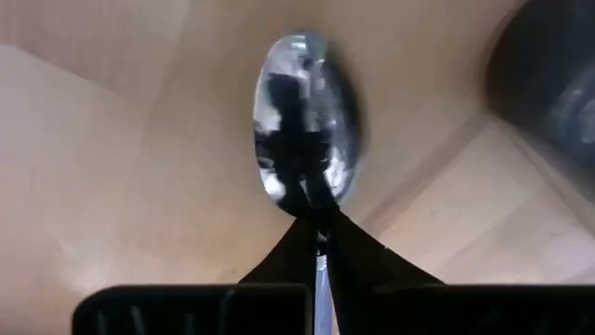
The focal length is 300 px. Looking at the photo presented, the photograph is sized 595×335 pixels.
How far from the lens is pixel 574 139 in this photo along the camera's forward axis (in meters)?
0.10

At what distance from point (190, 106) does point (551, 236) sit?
0.547ft

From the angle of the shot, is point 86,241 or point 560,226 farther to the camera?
point 560,226

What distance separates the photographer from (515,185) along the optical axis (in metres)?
0.12

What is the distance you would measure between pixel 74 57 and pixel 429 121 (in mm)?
99

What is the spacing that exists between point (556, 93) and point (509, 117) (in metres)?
0.01

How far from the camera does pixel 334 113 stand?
85 mm

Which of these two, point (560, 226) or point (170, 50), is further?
point (560, 226)

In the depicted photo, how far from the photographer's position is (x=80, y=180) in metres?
0.09

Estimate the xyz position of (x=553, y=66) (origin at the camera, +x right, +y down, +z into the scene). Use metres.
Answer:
(0.076, -0.030, 0.088)

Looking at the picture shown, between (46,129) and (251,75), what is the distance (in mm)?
59

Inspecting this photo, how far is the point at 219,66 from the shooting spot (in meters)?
0.08

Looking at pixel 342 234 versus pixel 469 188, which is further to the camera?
pixel 469 188

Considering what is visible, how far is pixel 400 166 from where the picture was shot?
105mm

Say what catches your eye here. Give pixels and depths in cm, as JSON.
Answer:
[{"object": "silver spoon", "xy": [305, 117], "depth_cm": 8.4}]

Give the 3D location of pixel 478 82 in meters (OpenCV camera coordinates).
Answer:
(0.055, -0.026, 0.089)

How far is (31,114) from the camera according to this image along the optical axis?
0.08 m

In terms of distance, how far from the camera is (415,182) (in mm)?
110
